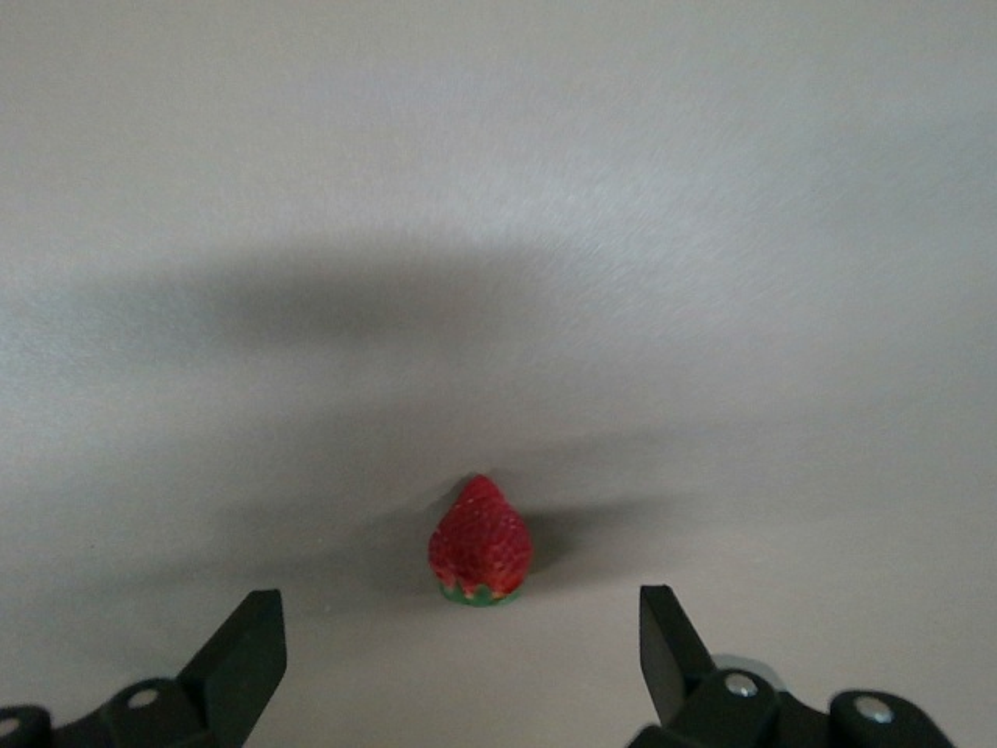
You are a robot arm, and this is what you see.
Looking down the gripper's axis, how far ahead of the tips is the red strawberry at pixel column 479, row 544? 1.7 centimetres
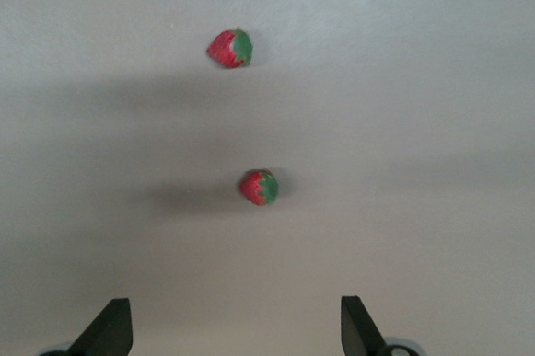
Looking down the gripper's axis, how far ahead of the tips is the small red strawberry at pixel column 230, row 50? 12.7 centimetres
